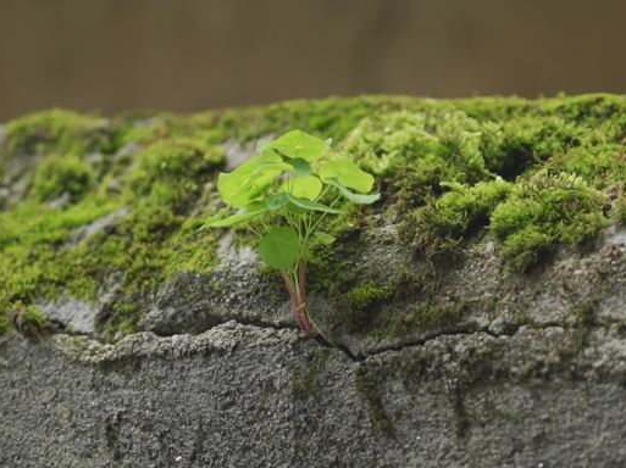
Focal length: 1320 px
Please work out how wide the green plant is. Tell me briefly.
I'd estimate 6.3cm.
How long does the reddish plant stem near <304, 299> measure from end to end? Tell me briefly.
2.5cm.
Whats the length of the clover-like leaf near <250, 179>
Tell me briefly.
Roughly 2.3cm at its longest.
